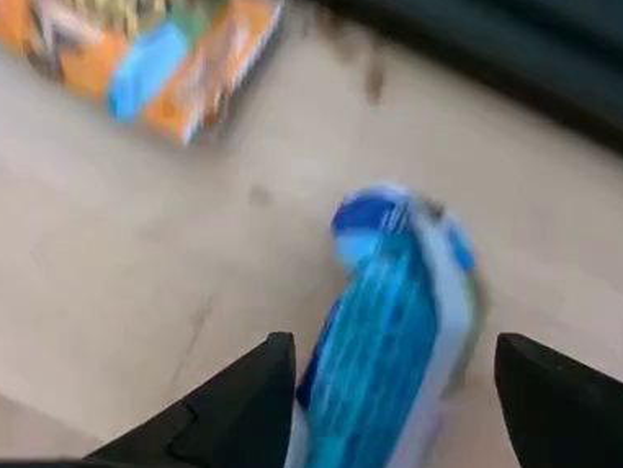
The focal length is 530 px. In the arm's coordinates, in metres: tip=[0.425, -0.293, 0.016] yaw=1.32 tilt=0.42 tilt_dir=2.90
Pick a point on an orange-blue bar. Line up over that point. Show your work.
Orange-blue bar: at (108, 31)
Where the gripper would land: (396, 353)
Gap right in the image ≈ -0.058 m
Gap up in the image ≈ 0.064 m
Image right, in the arm's axes = (cos(yaw), sin(yaw)) = (cos(1.32), sin(1.32)) = (0.248, 0.969)
Image up, in the arm's axes = (-sin(yaw), cos(yaw)) = (-0.969, 0.248)
Move = gap right * image right + gap up * image up = -0.058 * (0.248, 0.969) + 0.064 * (-0.969, 0.248) = (-0.076, -0.040) m
New position = tip + move = (0.425, -0.293) + (-0.076, -0.040) = (0.349, -0.333) m
Distance to move = sqrt((-0.076)^2 + (-0.040)^2) = 0.086 m
Lined up already (within 0.02 m)? 0.086 >= 0.02, so no
